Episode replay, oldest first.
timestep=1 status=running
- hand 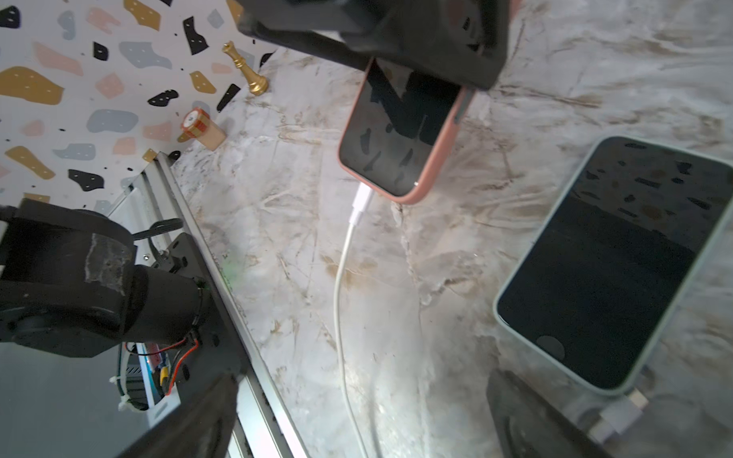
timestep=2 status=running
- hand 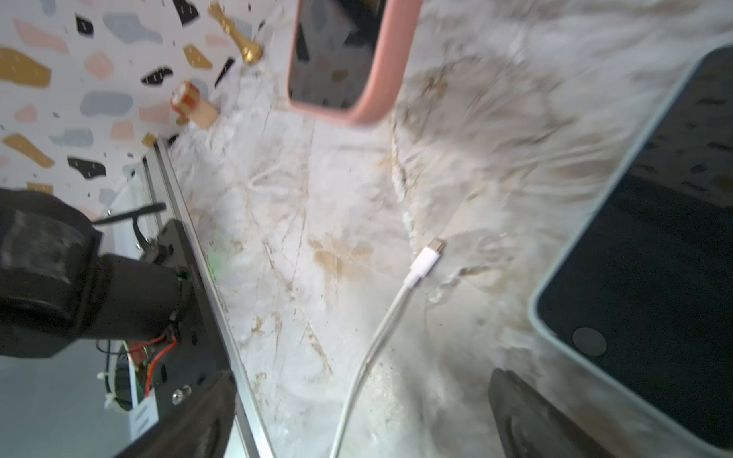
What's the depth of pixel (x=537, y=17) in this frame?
About 18.2cm
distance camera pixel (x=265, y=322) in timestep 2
About 20.5cm
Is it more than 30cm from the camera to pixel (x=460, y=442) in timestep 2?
No
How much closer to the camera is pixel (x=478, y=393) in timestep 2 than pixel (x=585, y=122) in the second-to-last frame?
8.0cm
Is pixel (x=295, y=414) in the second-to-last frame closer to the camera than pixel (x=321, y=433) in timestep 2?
No
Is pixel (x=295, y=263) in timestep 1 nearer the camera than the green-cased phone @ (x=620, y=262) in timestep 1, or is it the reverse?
The green-cased phone @ (x=620, y=262) in timestep 1
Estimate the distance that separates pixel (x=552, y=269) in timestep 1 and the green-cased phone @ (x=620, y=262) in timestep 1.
About 3.5cm
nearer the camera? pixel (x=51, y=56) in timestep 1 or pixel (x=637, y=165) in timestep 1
Pixel (x=637, y=165) in timestep 1
